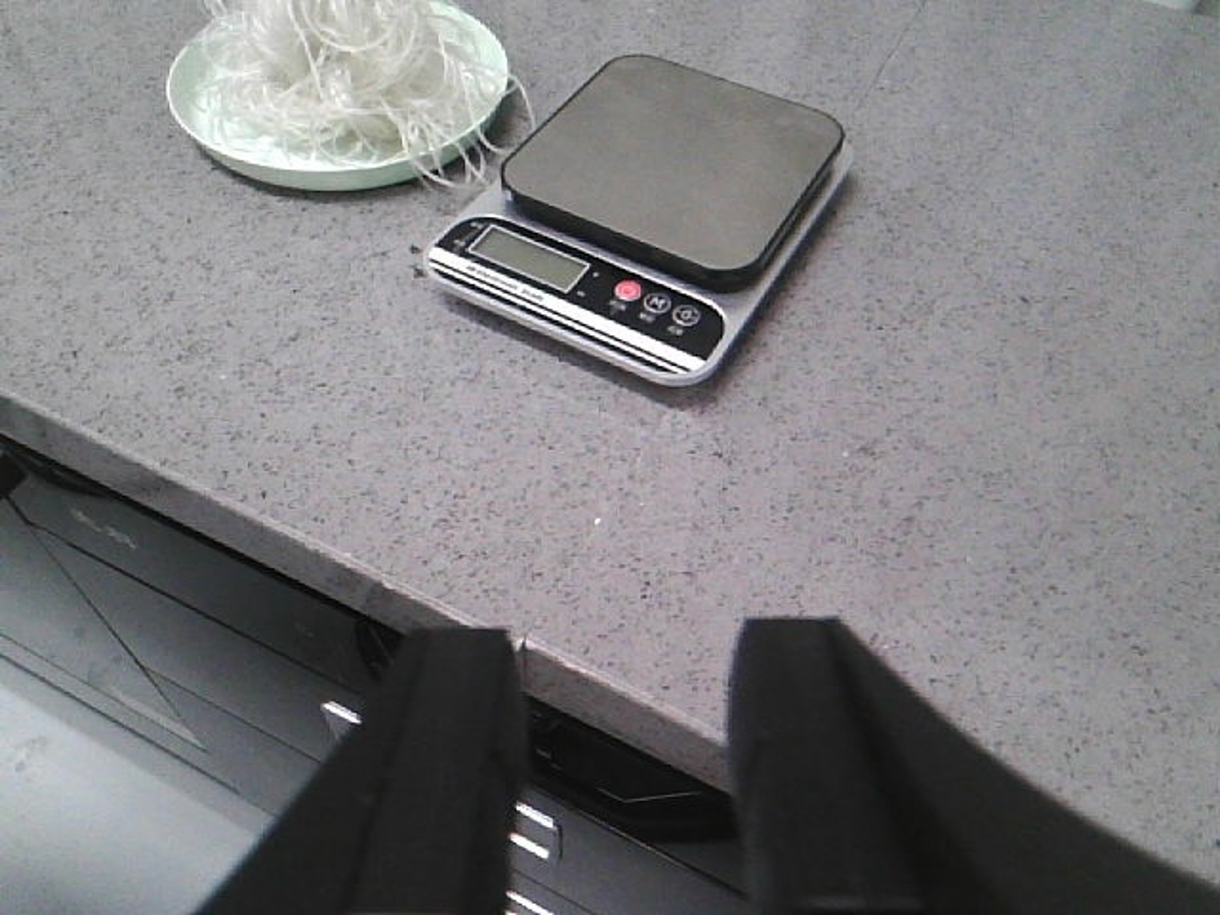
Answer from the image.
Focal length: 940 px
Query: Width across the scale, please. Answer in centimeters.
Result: 14.3 cm
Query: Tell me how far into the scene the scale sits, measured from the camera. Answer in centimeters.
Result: 42.6 cm
